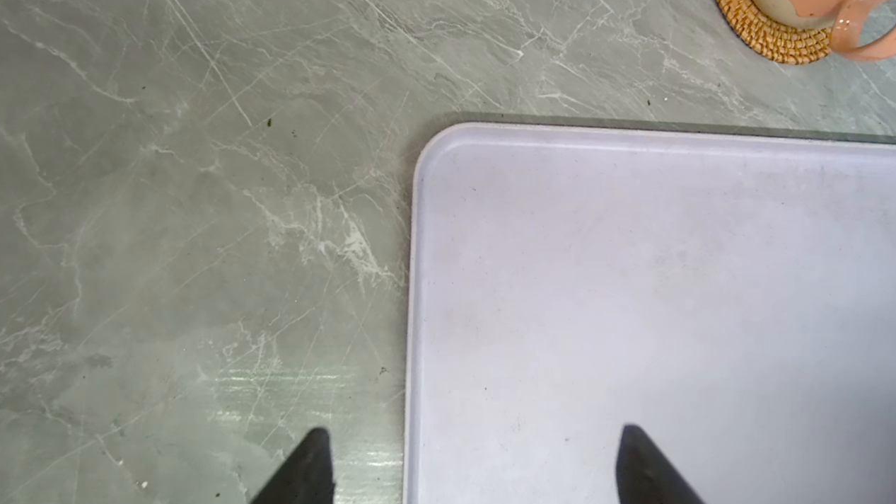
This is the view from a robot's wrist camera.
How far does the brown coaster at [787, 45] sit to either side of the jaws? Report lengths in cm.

right by 21 cm

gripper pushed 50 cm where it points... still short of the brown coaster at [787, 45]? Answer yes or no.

no

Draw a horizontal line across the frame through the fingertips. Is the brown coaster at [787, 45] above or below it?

above

